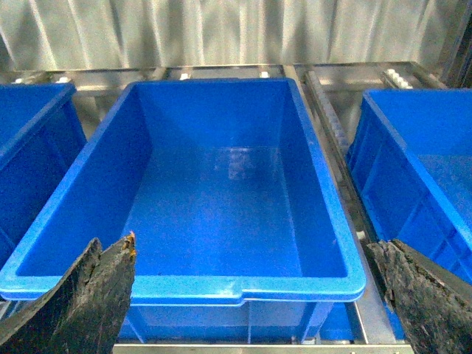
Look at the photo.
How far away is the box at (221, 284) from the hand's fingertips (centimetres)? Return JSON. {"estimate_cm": 18.5}
